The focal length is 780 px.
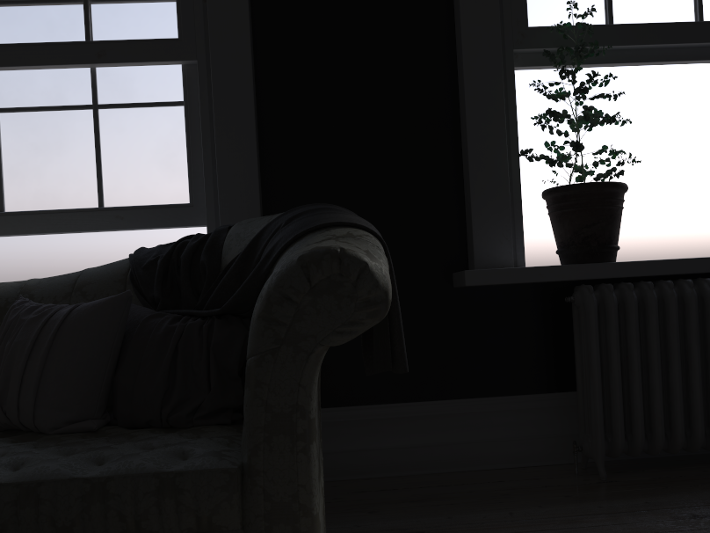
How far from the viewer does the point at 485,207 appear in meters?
3.48

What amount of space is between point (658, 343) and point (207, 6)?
2415 millimetres

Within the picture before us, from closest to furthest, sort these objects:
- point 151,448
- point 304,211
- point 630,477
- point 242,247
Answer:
point 151,448, point 304,211, point 242,247, point 630,477

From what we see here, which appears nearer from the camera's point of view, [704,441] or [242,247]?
[242,247]

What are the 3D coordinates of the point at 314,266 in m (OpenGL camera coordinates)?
(-0.10, 0.00, -1.88)

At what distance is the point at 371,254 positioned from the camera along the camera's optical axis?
2005 millimetres

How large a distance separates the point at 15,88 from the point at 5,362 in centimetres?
155

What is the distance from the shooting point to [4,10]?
3.48 m

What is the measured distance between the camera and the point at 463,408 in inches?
140

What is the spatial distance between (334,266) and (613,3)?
8.02ft

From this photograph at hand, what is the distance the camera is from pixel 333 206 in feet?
8.50

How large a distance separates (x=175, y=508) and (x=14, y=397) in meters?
0.85

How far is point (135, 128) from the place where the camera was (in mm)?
3536

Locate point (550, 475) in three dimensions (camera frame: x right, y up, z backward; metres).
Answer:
(0.85, -0.91, -3.34)

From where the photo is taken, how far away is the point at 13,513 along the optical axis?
1.85 meters

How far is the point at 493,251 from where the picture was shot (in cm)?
347

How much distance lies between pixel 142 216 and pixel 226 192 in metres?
0.40

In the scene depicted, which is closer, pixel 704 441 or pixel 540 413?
pixel 704 441

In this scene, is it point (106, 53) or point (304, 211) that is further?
point (106, 53)

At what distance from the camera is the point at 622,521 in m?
2.61

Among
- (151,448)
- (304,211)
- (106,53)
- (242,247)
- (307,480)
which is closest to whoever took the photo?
(307,480)

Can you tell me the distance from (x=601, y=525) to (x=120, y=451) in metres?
1.60

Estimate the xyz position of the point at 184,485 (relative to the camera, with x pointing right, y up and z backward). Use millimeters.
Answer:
(-412, -526, -1865)
